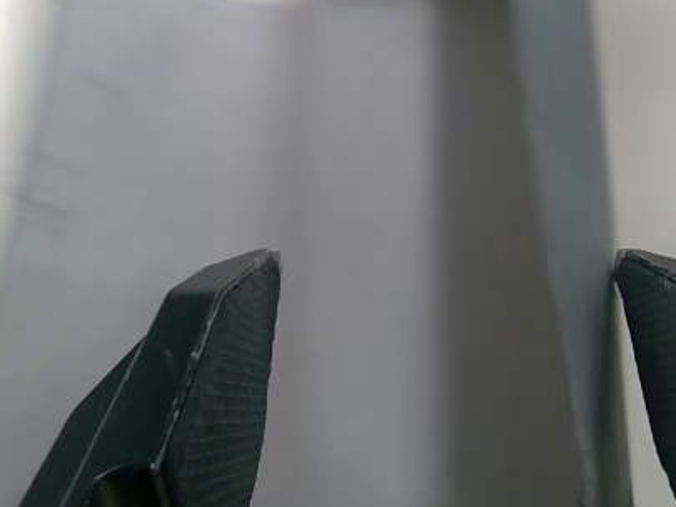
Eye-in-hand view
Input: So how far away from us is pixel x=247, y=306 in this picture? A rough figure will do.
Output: 9 centimeters
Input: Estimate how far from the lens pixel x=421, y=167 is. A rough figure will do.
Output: 15 centimeters
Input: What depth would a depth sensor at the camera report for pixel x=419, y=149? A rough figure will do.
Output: 15 centimeters
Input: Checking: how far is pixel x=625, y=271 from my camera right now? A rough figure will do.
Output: 9 centimeters
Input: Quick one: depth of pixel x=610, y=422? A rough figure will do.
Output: 10 centimeters
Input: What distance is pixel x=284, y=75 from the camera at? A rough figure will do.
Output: 17 centimeters
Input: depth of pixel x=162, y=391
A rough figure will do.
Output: 7 centimeters
